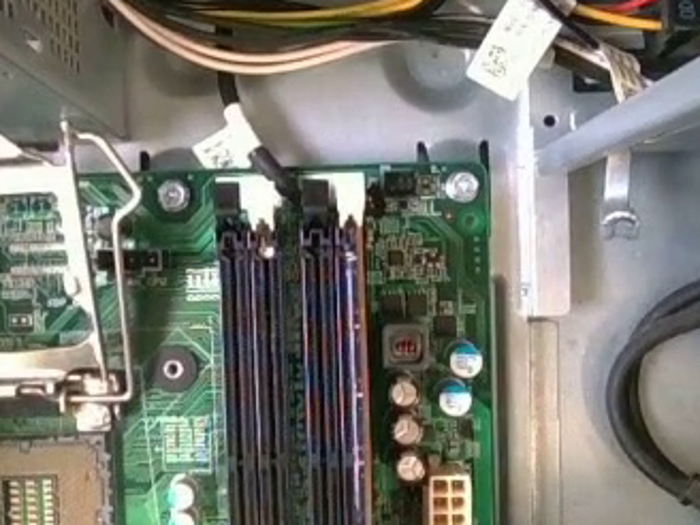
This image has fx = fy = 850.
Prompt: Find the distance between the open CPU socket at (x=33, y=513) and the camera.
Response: Around 208 mm.

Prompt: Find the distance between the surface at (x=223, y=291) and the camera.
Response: Around 206 mm.

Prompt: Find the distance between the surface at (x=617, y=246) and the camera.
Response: Around 230 mm.

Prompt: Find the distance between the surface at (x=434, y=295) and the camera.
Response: Around 214 mm.

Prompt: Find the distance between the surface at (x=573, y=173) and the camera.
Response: Around 227 mm.

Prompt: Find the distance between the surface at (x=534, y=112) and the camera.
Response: Around 220 mm.

